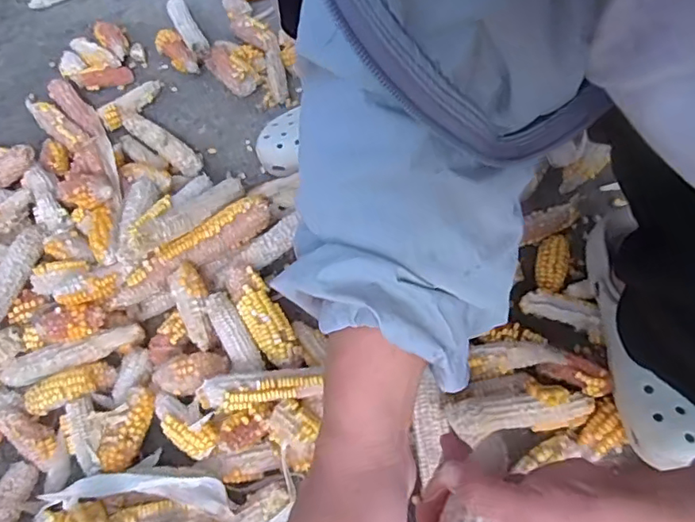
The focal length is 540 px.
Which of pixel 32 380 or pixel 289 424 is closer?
pixel 289 424

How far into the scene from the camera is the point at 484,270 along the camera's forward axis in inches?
11.31

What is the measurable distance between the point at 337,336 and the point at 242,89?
1.913 ft

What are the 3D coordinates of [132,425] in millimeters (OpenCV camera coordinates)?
(-215, 164, 532)

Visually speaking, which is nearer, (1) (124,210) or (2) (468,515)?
(2) (468,515)

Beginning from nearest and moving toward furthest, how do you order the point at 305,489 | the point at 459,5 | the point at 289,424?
the point at 459,5 → the point at 305,489 → the point at 289,424

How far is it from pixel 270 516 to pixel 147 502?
11.6 cm

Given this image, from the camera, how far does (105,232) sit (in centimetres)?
59.1

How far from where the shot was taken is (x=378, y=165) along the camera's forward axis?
10.03 inches

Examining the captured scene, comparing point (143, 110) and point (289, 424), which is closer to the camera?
point (289, 424)

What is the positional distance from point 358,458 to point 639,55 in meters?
0.214

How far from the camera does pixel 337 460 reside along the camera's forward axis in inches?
10.63

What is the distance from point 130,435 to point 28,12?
78.7 cm

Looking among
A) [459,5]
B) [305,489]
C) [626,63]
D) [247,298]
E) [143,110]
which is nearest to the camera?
[459,5]

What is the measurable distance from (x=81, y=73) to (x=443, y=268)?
74.4cm

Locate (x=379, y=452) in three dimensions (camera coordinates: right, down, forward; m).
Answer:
(0.015, 0.095, 0.273)

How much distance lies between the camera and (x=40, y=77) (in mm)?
840

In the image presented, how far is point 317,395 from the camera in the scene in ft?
1.740

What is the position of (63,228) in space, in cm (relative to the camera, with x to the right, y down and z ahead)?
(-33.2, -3.8, 61.2)

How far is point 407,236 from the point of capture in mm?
263

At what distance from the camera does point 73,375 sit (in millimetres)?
553

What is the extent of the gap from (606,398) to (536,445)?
84mm

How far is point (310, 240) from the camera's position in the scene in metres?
0.292
